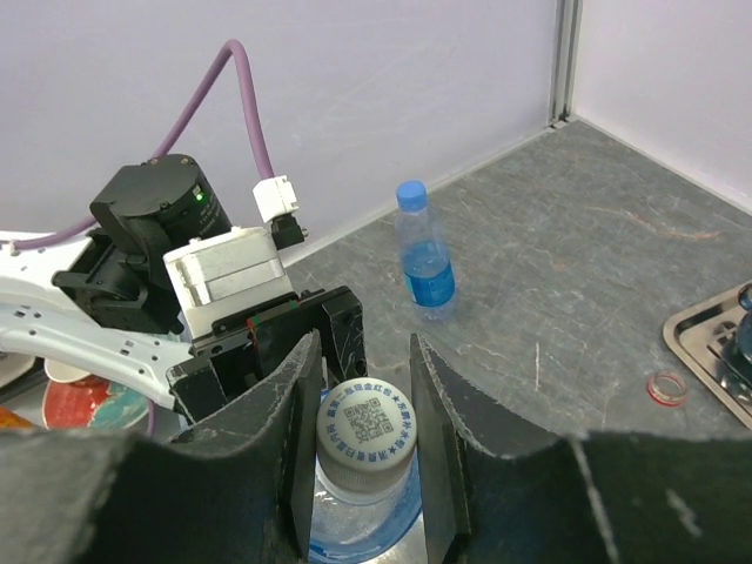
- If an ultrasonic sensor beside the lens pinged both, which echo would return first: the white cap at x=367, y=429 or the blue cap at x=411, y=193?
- the white cap
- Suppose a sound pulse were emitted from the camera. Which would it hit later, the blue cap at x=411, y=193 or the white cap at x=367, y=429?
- the blue cap
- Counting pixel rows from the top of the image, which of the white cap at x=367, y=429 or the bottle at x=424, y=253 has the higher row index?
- the white cap
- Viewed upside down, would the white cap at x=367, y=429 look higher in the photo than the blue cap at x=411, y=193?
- yes
